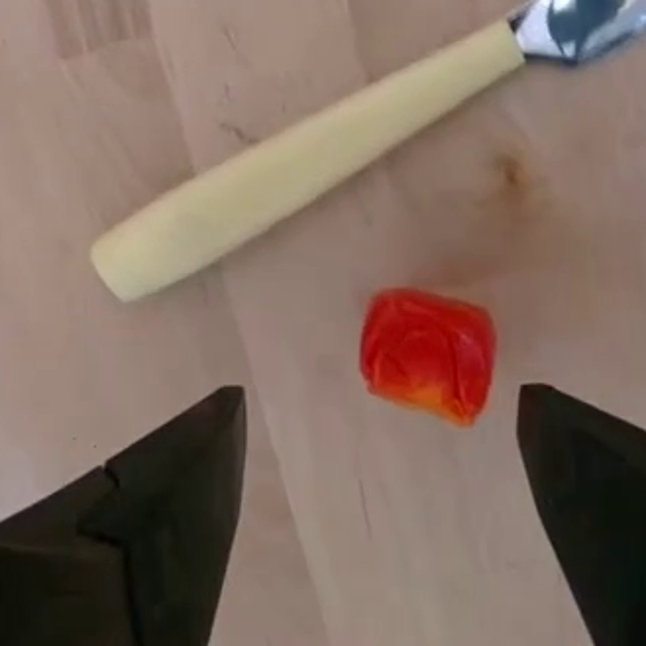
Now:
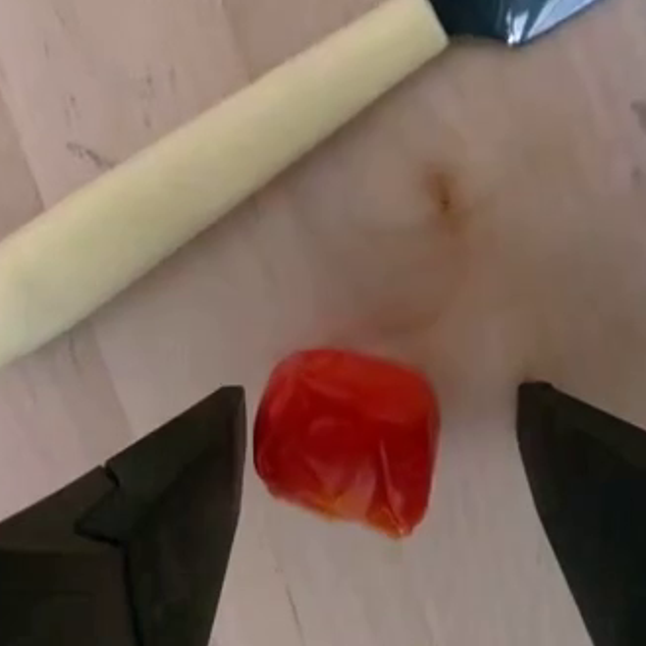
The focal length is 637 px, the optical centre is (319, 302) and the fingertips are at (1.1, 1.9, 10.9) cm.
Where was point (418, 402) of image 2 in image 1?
[481, 329]
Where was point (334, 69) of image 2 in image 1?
[438, 77]
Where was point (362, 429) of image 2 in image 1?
[441, 341]
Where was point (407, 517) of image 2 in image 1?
[473, 408]
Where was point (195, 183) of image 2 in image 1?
[324, 157]
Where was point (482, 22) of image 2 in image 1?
[550, 47]
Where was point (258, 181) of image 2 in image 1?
[367, 159]
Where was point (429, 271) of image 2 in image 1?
[494, 232]
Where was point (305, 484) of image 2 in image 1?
[396, 379]
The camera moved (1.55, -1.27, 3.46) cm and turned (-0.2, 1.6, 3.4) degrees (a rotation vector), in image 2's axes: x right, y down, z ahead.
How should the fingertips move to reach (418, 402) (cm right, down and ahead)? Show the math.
Match in image 1: (481, 329)
Lens distortion: small
Corrected for the turn = (481, 329) rotated by (0.2, -1.6, -3.4) degrees = (463, 318)
Disparity in y = 318 - 402 = -84 px
Pixels from centre = 318 - 302 = 16 px
Depth = (focal length · move down - pixels from centre · move ahead) / disparity = (637 · (-1.27) - 16 · 3.46) / (-84) = (-808.99 - 55.36) / (-84) = -864.35 / (-84) = 10.3 cm
Right of the camera = (x - centre x) · depth / focal length = (418 - 319) · 10.3 / 637 = 1.6 cm
Down from the camera = (y - centre y) · depth / focal length = (402 - 302) · 10.3 / 637 = 1.6 cm
From the fingertips = (right, down, depth) - fingertips = (1.6, 1.6, 10.3) - (1.1, 1.9, 10.9) = (0.5, -0.3, -0.6) cm
Between the fingers? yes
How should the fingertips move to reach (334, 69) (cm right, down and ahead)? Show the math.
Match in image 1: (438, 77)
Lens distortion: small
Corrected for the turn = (438, 77) rotated by (0.2, -1.6, -3.4) degrees = (406, 69)
Disparity in x = 406 - 334 = 72 px
Pixels from centre = 406 - 319 = 87 px
Depth = (focal length · move right - pixels from centre · move ahead) / disparity = (637 · 1.55 - 87 · 3.46) / 72 = (987.35 - 301.02) / 72 = 686.33 / 72 = 9.5 cm
Right of the camera = (x - centre x) · depth / focal length = (334 - 319) · 9.5 / 637 = 0.2 cm
Down from the camera = (y - centre y) · depth / focal length = (69 - 302) · 9.5 / 637 = -3.5 cm
From the fingertips = (right, down, depth) - fingertips = (0.2, -3.5, 9.5) - (1.1, 1.9, 10.9) = (-0.9, -5.4, -1.4) cm
Between the fingers? no
